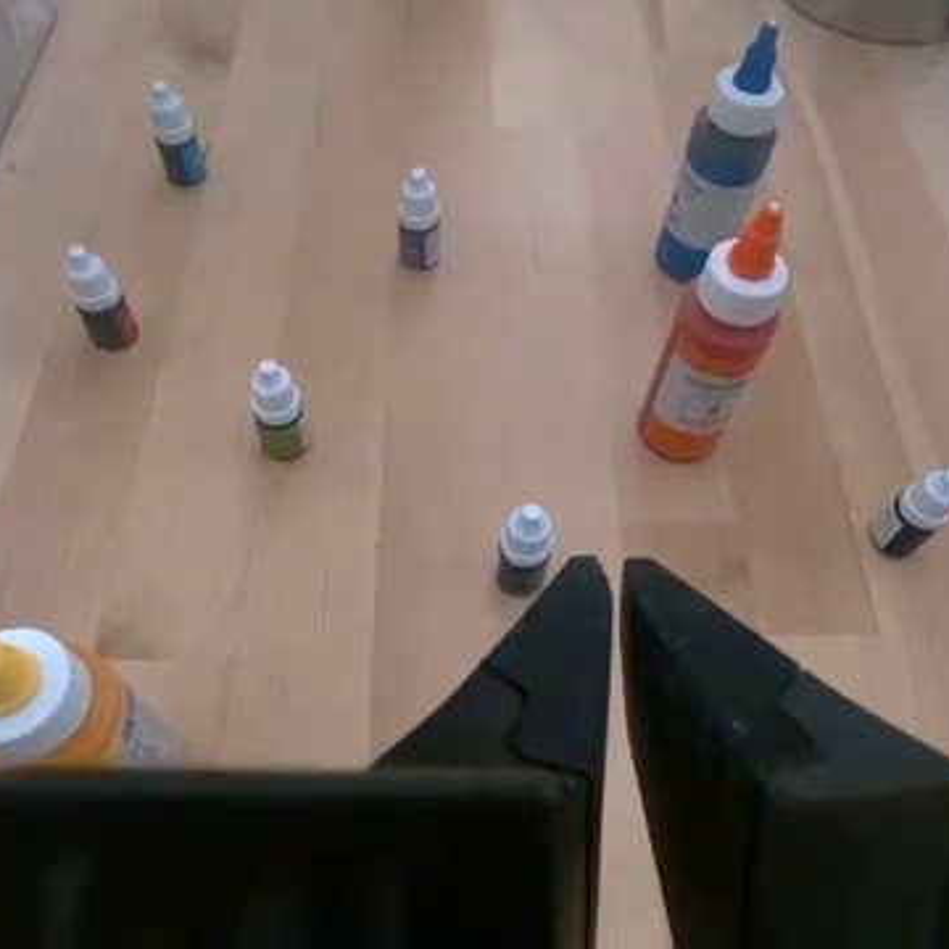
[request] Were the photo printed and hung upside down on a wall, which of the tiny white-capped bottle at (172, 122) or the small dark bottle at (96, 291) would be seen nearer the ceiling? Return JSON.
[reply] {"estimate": "the small dark bottle"}
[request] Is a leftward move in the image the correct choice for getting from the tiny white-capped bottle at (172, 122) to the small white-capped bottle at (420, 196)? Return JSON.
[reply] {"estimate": "no"}
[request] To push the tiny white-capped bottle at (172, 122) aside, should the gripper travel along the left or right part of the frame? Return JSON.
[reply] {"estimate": "left"}
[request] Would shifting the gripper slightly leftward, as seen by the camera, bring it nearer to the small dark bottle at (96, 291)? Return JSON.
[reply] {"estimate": "yes"}
